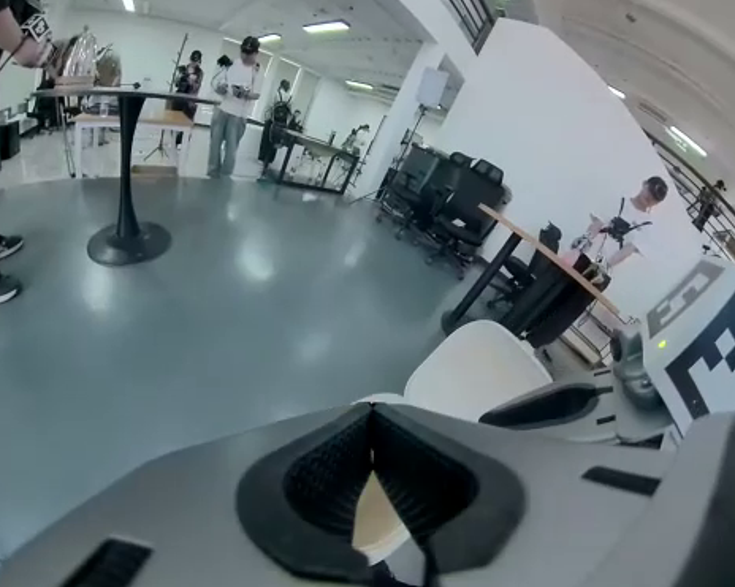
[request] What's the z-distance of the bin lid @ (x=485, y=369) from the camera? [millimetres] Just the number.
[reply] 321
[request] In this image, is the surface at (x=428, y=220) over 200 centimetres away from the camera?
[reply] yes
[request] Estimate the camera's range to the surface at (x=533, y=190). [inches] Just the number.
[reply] 98.3
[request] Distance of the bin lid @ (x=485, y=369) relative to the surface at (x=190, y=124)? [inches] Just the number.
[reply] 100.2
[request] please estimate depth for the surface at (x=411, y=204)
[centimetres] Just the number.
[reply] 242.0
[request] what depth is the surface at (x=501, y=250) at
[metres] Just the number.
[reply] 1.387
